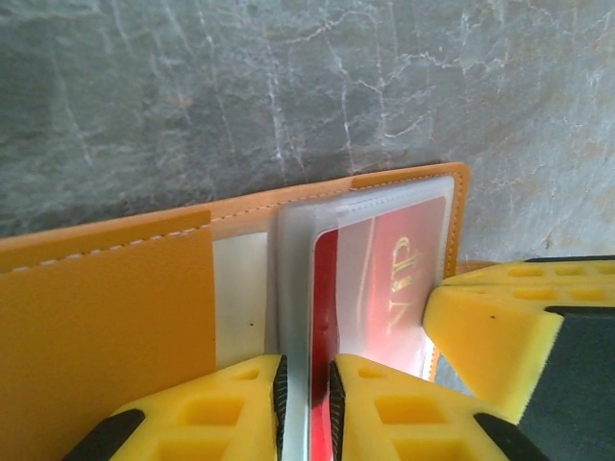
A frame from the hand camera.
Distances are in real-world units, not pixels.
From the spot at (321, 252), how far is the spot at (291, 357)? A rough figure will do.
28mm
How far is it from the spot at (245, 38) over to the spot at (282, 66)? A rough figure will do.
10mm
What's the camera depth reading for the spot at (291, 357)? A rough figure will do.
90mm
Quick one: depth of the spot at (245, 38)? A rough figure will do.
70mm
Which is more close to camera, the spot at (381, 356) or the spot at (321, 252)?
The spot at (321, 252)
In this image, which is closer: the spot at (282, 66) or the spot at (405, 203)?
The spot at (282, 66)
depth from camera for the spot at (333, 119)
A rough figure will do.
91mm
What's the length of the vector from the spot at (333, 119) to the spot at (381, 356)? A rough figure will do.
69mm
